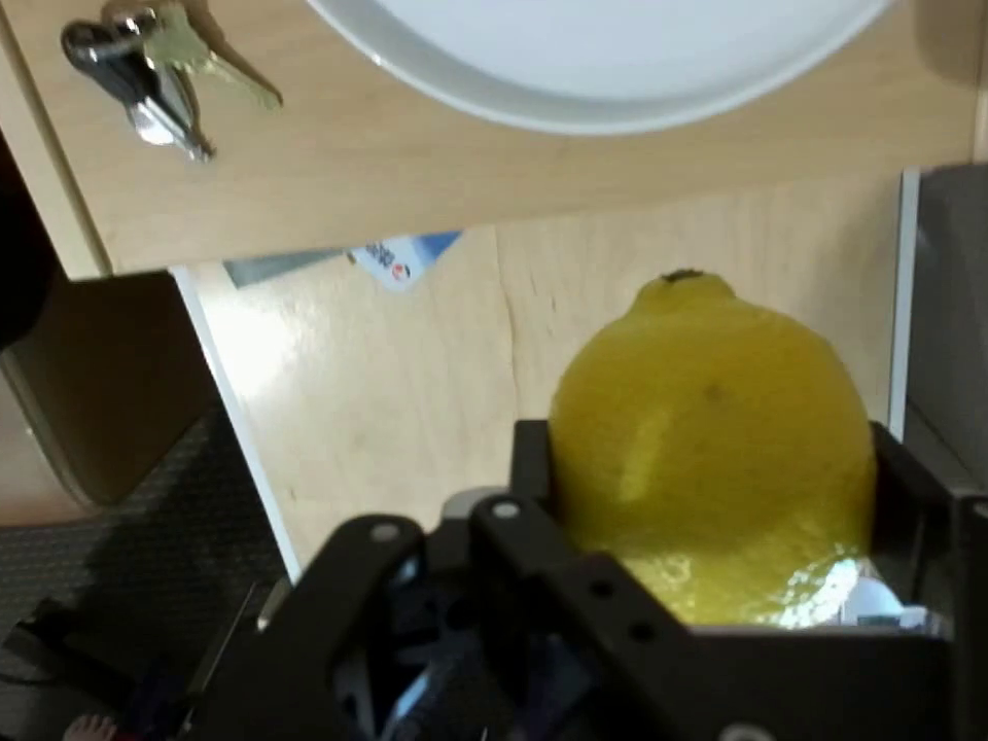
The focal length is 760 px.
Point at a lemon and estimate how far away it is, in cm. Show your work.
Location: (711, 440)
Endpoints: (573, 359), (864, 553)
Apparent size = √((864 - 573)² + (553 - 359)²) = 350 px
Actual size ≈ 6.4 cm
Distance from the camera = focal length · actual size / apparent size = 760 · 6.4 / 350 = 13.9 cm
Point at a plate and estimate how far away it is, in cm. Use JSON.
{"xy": [592, 68], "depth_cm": 26.9}
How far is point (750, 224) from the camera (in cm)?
33.8
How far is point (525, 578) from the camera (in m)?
0.101
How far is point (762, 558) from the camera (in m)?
0.129
